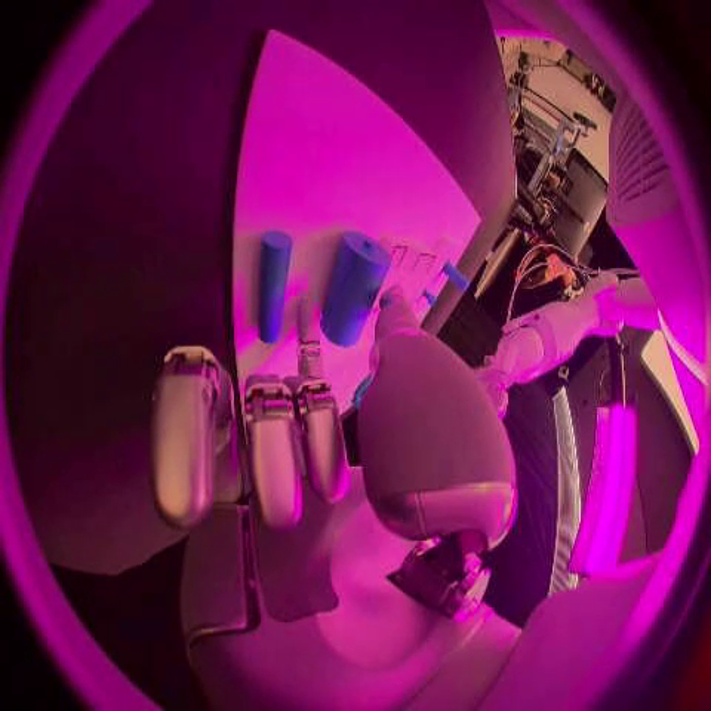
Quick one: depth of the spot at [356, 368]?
11.3 in
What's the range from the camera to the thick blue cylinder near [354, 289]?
4.5 in
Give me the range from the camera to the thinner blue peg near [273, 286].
3.5 in
